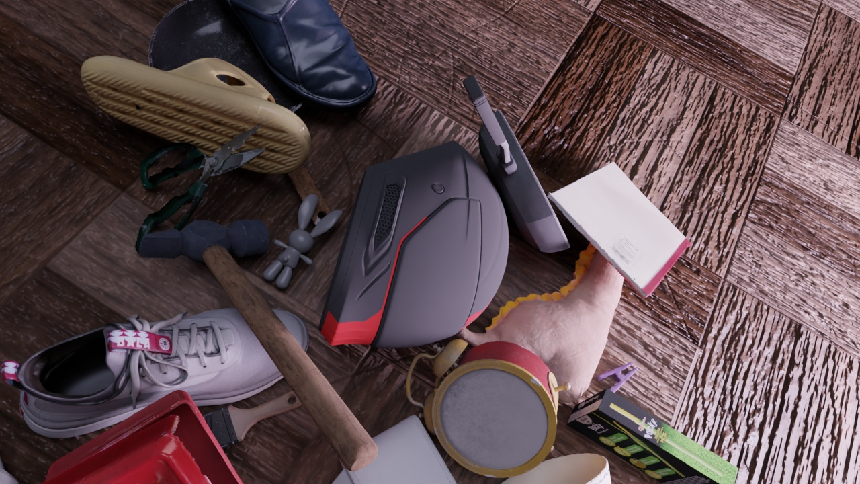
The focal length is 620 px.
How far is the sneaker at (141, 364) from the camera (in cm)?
56.8
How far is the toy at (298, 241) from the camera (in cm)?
68.8
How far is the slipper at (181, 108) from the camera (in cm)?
68.1
